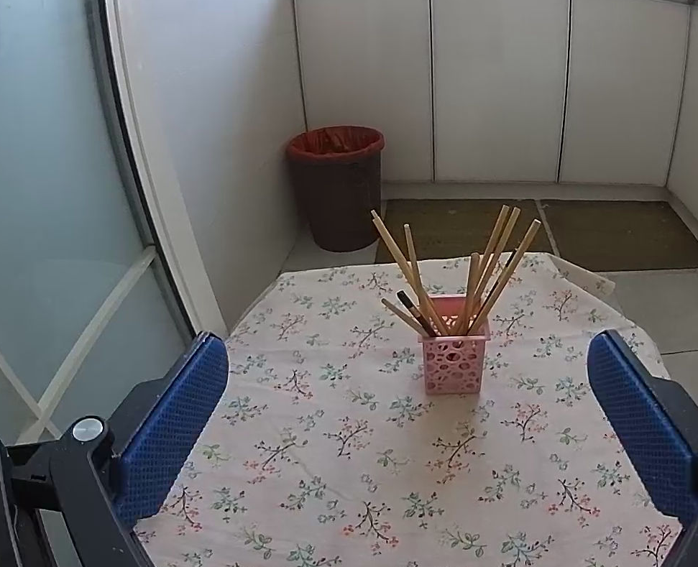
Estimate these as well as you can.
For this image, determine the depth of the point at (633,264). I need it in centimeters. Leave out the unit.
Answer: 103.8
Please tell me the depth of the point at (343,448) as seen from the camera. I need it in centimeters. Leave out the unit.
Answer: 48.0
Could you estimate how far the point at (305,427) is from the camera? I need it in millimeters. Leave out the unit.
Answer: 509
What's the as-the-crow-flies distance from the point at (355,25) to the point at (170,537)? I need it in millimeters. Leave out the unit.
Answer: 1247
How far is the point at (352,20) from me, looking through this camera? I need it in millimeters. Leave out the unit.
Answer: 1100
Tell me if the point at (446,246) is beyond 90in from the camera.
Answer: No
